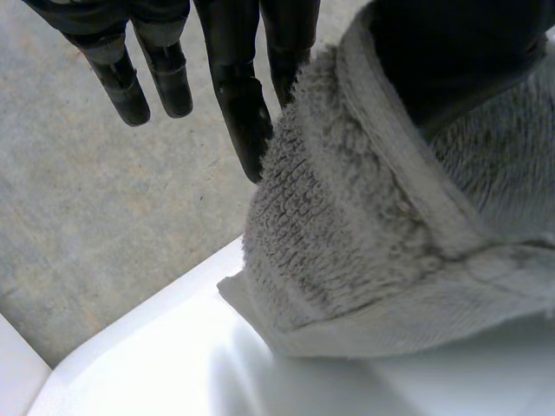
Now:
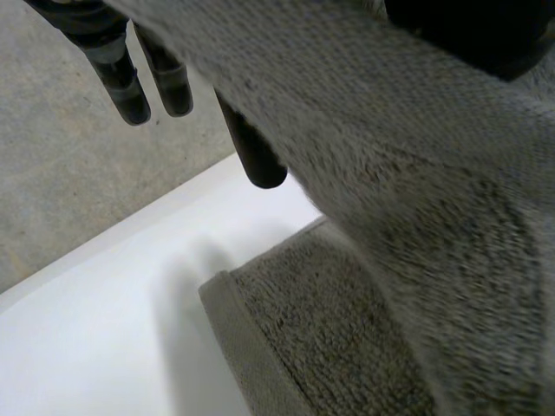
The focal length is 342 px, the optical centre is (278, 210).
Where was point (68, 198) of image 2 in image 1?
[131, 264]
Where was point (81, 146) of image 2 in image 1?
[142, 222]
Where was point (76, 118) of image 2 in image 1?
[138, 200]
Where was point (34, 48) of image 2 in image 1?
[109, 150]
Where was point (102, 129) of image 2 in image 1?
[158, 207]
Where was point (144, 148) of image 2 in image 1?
[190, 220]
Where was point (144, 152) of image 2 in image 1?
[191, 224]
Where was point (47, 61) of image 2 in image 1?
[117, 159]
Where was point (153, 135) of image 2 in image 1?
[197, 209]
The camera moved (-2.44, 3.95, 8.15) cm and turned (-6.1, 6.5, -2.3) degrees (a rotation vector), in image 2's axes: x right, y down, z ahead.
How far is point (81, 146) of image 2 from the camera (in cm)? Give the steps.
In image 1: (142, 222)
Lens distortion: small
Without the rotation = (142, 222) rotated by (6.1, -6.5, 2.3) degrees = (95, 179)
Shift in y = 179 - 146 = 33 px
Pixels from centre = 179 - 210 = -31 px
Depth = (focal length · move down - pixels from centre · move ahead) / shift = (342 · 3.95 - (-31) · 8.15) / 33 = (1350.9 - (-252.65)) / 33 = 1603.55 / 33 = 48.6 cm
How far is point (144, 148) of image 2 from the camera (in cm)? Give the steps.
In image 1: (190, 220)
Lens distortion: small
Without the rotation = (190, 220) rotated by (6.1, -6.5, 2.3) degrees = (147, 179)
Shift in y = 179 - 148 = 31 px
Pixels from centre = 179 - 210 = -31 px
Depth = (focal length · move down - pixels from centre · move ahead) / shift = (342 · 3.95 - (-31) · 8.15) / 31 = (1350.9 - (-252.65)) / 31 = 1603.55 / 31 = 51.7 cm
